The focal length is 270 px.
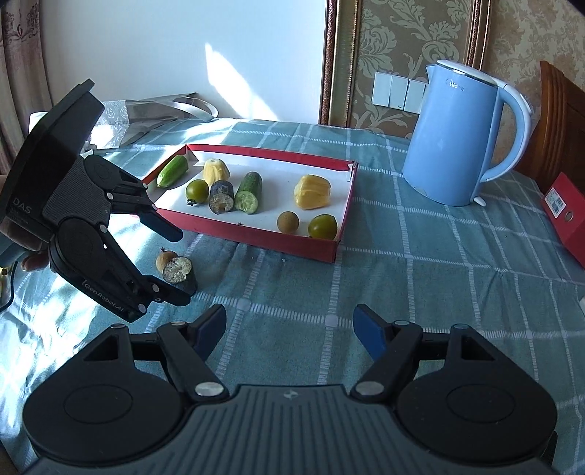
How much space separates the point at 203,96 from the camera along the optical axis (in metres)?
0.769

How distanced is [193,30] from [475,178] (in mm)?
842

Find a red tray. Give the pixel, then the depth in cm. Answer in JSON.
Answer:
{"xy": [255, 238], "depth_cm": 31.5}

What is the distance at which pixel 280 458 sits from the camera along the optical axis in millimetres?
37

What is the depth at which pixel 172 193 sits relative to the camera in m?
0.405

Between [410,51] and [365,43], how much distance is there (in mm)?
114

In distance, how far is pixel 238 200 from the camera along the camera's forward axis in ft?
1.187

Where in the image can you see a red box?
(564, 216)

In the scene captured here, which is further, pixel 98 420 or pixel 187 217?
pixel 187 217

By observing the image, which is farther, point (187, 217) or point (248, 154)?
point (248, 154)

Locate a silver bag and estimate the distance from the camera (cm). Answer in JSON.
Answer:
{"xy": [160, 113], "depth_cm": 67.4}

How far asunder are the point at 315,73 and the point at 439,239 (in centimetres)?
57.9

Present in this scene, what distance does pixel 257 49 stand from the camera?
0.634 metres

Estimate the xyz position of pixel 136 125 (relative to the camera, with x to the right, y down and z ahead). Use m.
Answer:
(-0.413, -0.317, 0.601)

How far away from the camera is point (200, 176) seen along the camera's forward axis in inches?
17.31

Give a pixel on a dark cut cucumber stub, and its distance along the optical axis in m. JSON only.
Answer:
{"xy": [178, 271], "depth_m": 0.266}

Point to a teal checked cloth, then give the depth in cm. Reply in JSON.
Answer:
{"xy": [402, 292], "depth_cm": 28.5}

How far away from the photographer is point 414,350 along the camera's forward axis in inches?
2.90

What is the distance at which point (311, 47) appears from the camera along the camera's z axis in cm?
60.2

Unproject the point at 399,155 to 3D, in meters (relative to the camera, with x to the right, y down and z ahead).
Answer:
(0.227, -0.184, 0.518)

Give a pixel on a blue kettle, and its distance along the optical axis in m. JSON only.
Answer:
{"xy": [460, 135], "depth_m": 0.335}

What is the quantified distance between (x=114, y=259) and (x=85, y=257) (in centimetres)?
2.7

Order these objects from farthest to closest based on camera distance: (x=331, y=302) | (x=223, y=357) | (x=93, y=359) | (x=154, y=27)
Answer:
(x=154, y=27) > (x=331, y=302) > (x=223, y=357) > (x=93, y=359)
